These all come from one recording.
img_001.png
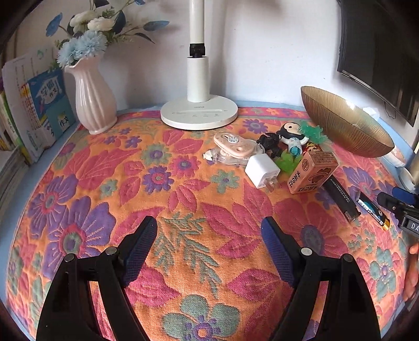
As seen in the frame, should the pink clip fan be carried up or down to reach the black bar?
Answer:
down
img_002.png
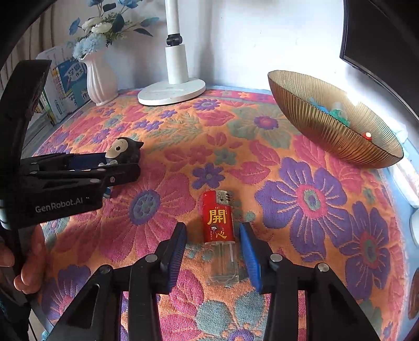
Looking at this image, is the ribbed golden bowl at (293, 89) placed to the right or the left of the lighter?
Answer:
right
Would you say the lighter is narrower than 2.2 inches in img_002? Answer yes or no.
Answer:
yes
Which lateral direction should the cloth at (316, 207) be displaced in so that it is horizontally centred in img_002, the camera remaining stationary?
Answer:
left
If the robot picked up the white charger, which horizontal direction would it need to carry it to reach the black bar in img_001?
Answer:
right
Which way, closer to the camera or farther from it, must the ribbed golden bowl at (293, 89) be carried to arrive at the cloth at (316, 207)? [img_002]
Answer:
closer
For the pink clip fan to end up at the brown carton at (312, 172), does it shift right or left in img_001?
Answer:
right
